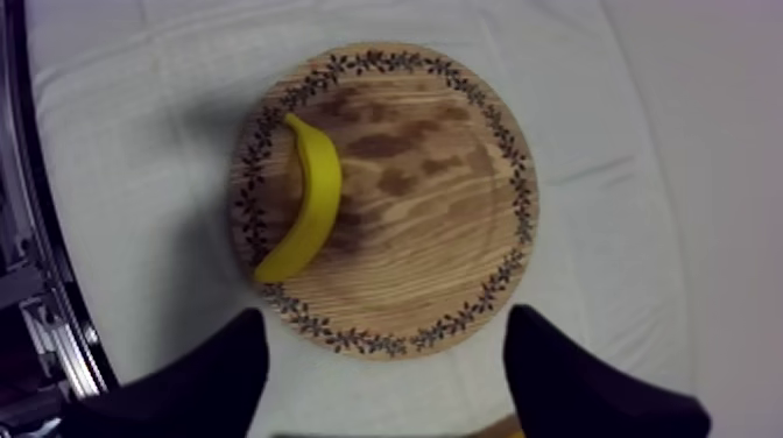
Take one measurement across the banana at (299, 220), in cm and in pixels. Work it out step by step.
Real span ≈ 12.7 cm
Edges: (288, 278), (317, 130)
Apparent span = √((317 - 288)² + (278 - 130)²) = 151 px
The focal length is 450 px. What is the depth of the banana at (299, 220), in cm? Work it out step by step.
Distance from the camera = focal length · real span / apparent span = 450 · 12.7 / 151 = 37.8 cm
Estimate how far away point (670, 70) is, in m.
0.494
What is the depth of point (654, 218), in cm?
53.1
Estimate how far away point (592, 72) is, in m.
0.501
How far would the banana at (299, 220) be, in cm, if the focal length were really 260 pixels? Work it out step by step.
Distance from the camera = focal length · real span / apparent span = 260 · 12.7 / 151 = 21.9 cm
